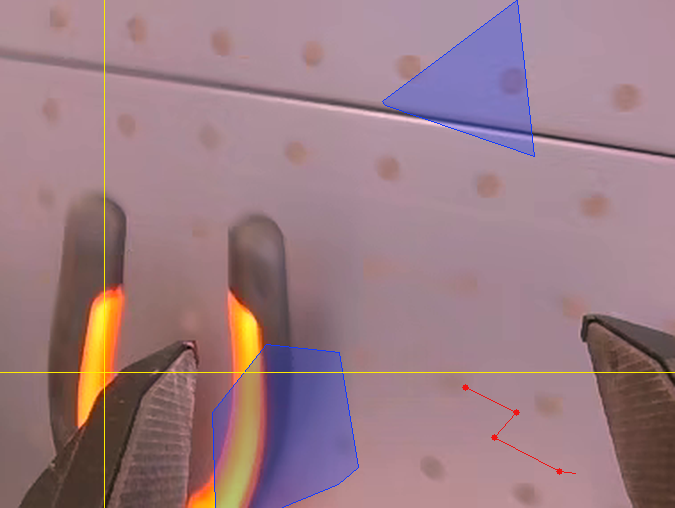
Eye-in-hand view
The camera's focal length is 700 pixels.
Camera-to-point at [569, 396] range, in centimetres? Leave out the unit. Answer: 19.7
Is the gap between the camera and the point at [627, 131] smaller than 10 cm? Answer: No.
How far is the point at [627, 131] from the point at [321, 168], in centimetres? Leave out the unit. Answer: 8.7
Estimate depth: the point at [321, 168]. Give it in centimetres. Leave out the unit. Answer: 21.7
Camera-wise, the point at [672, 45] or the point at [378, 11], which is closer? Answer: point at [672, 45]
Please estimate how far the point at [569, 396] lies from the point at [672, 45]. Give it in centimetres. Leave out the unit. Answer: 9.7
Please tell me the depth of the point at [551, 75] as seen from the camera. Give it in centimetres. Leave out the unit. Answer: 19.0
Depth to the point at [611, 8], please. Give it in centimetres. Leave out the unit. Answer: 18.3
